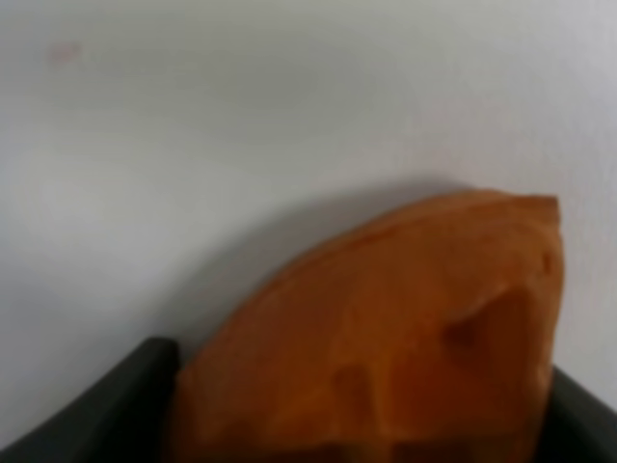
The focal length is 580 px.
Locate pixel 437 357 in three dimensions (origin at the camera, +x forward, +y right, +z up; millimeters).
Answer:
(87, 19, -19)

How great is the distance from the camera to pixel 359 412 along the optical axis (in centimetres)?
8.4

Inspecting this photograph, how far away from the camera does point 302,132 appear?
0.330 ft

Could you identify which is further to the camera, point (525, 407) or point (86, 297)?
point (86, 297)

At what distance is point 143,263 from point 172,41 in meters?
0.04

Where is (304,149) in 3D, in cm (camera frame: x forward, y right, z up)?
(10.2, -0.1, 1.4)

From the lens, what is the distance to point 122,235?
0.348ft

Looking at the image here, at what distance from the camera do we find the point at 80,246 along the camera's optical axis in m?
0.11

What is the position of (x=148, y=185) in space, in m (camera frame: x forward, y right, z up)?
(0.104, -0.028, 0.007)

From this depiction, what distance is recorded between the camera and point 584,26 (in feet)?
0.32

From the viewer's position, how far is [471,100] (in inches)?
3.97

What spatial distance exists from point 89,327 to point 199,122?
4.5cm

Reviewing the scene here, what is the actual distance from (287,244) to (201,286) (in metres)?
0.02

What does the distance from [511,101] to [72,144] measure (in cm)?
7.5

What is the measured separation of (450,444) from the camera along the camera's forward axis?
8.8 cm

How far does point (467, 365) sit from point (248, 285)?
43 mm

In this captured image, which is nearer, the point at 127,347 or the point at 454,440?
the point at 454,440

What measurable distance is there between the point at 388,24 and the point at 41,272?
0.244 feet

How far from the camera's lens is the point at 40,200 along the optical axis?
10.2 centimetres

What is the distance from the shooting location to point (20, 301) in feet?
0.36
